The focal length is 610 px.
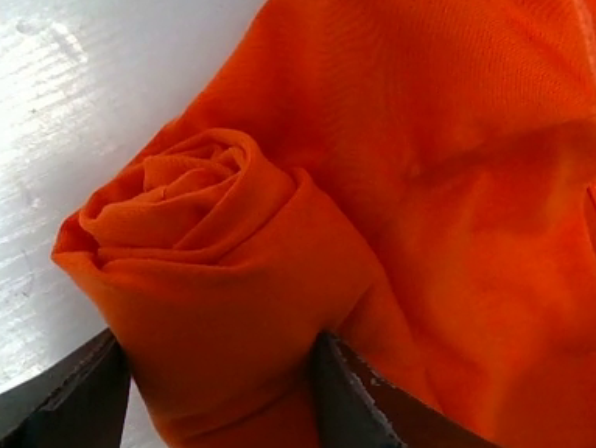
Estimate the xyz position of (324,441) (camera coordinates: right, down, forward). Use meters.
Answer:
(0.006, 0.048, 0.132)

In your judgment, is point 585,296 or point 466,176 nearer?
point 466,176

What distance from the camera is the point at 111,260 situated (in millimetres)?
128

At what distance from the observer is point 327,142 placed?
141 mm

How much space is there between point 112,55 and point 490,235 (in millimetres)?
104

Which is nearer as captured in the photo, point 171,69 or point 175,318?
point 175,318

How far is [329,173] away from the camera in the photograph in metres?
0.143

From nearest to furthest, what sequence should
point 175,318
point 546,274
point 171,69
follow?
point 175,318 < point 171,69 < point 546,274

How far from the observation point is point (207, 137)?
13.5 centimetres

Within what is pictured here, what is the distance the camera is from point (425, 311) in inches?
6.27

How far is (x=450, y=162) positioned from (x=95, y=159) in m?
0.085

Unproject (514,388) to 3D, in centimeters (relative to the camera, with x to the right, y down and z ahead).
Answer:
(6.3, 4.8, 18.0)

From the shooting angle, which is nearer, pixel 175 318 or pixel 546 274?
pixel 175 318

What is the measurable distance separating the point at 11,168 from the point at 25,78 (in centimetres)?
2.1

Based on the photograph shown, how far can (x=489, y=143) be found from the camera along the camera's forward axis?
0.145 m

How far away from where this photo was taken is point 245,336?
0.131m

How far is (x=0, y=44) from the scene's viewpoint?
0.444 feet

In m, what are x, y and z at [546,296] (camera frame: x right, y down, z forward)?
(0.069, 0.020, 0.173)

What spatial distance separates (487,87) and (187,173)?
6.8 centimetres

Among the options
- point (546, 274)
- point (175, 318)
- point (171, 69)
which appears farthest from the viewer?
point (546, 274)

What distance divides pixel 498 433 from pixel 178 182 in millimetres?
123

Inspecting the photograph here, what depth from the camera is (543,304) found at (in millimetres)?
174

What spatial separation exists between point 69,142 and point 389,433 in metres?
0.103
